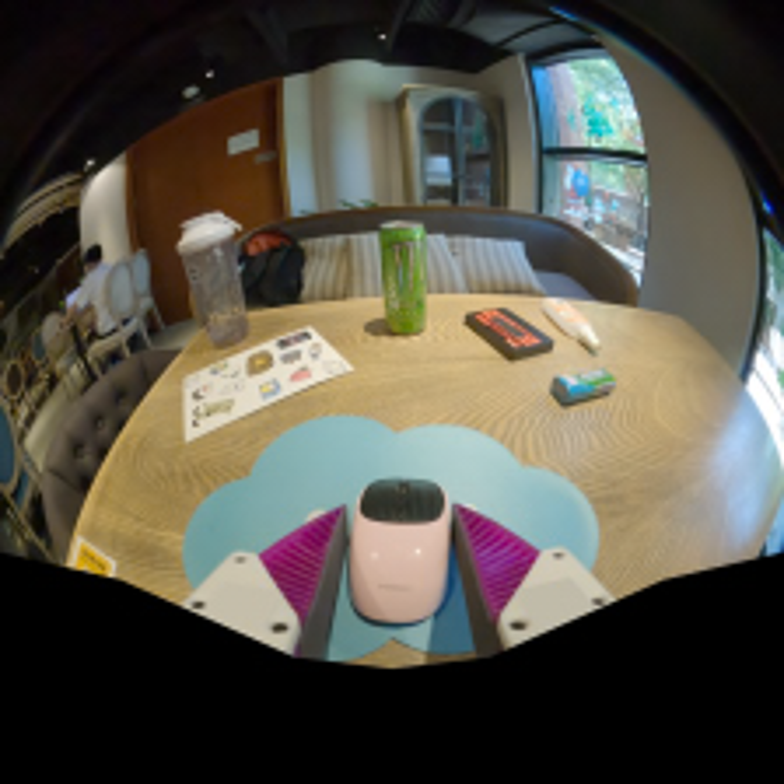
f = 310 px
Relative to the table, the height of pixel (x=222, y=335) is 2.4 cm.
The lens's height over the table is 19.8 cm.
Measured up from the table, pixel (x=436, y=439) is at 0.0 cm.
